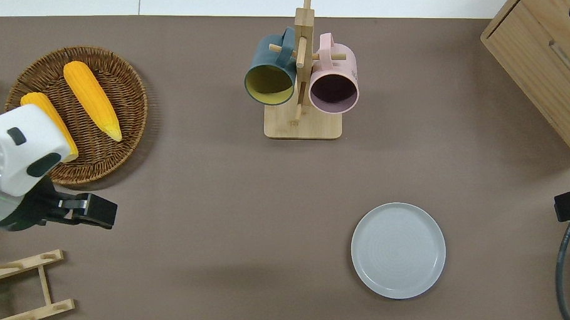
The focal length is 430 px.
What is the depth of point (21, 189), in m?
0.409
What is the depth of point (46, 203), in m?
0.465
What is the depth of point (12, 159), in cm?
39.7
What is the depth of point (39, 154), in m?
0.406
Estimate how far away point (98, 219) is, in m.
0.510
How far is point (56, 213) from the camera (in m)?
0.491
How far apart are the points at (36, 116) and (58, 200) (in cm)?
10.5
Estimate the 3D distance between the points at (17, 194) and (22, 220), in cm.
5.2
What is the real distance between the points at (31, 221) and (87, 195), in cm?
5.9
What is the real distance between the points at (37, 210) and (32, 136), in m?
0.089
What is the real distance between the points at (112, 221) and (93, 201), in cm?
4.5
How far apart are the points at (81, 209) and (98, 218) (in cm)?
2.5
